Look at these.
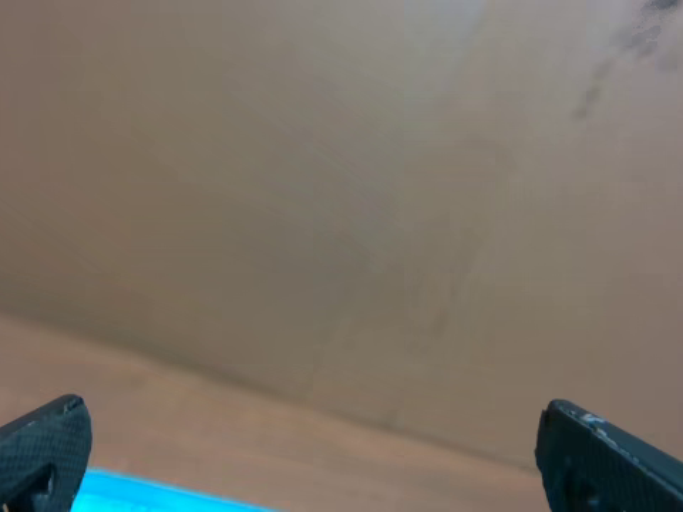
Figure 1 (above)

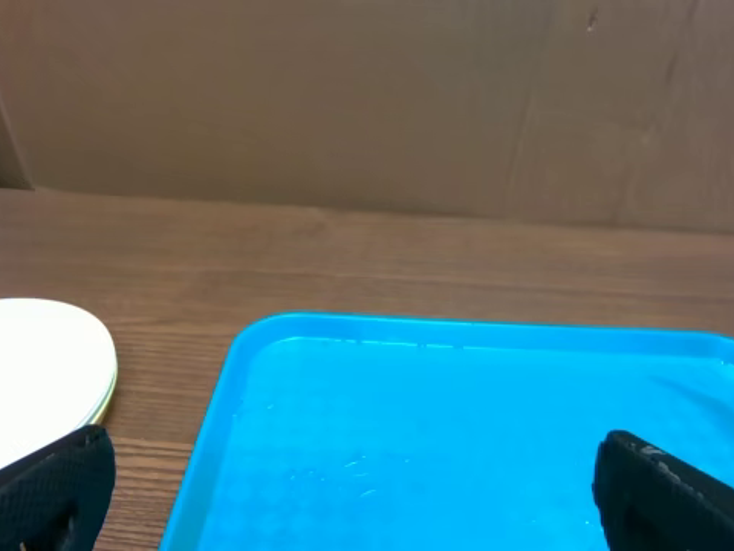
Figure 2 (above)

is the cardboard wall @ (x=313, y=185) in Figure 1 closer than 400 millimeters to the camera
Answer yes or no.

No

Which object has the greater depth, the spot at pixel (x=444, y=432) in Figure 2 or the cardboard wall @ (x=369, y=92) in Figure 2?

The cardboard wall @ (x=369, y=92) in Figure 2

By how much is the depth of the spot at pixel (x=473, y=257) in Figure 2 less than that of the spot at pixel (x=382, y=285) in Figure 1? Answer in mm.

119 millimeters

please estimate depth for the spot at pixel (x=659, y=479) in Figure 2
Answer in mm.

77 millimeters

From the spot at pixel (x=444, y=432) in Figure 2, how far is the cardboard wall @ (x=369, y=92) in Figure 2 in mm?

389 millimeters

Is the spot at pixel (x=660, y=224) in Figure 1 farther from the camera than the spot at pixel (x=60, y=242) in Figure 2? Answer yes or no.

Yes

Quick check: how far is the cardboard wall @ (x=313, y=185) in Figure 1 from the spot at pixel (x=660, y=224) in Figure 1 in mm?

502 millimeters

